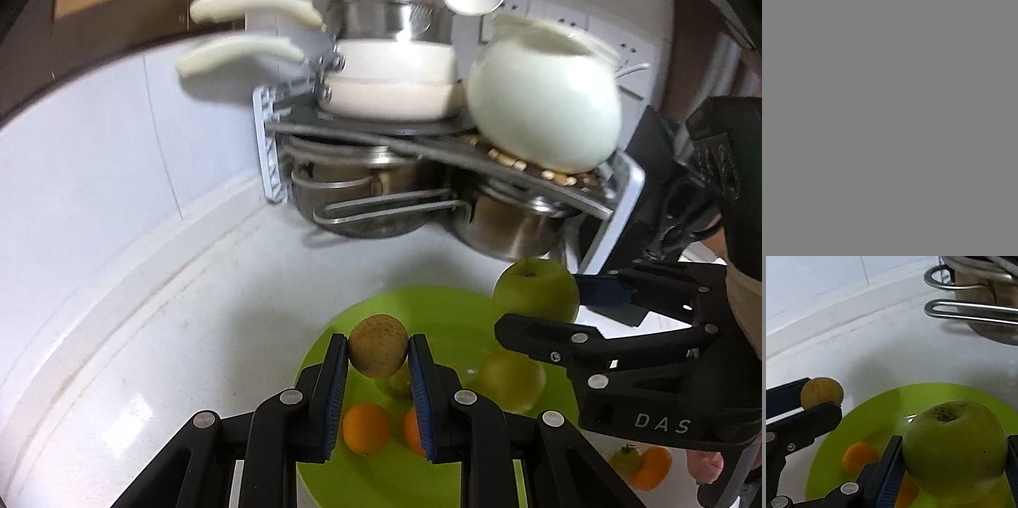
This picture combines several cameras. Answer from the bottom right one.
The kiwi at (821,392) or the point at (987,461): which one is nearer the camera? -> The point at (987,461)
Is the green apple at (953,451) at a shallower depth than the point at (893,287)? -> Yes
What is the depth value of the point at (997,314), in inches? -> 9.4in
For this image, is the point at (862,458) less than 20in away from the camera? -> Yes
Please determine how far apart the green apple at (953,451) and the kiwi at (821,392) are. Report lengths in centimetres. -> 9.6cm
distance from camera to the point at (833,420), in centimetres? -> 14.2cm
